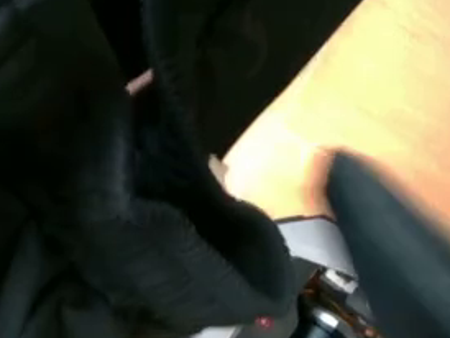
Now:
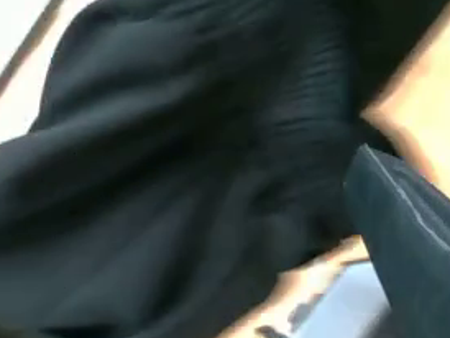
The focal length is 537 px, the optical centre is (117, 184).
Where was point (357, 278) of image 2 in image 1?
hidden
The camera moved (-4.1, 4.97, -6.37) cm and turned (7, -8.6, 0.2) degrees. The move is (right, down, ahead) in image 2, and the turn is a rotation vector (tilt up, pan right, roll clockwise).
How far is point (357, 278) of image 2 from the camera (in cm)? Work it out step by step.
In image 1: hidden, so can't triangulate
Depth by eye ≈ 98.0 cm
